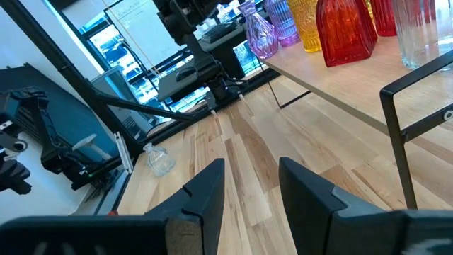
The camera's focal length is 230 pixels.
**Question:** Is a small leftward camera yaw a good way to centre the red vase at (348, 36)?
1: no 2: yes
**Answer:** 1

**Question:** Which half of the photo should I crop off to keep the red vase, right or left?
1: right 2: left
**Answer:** 2

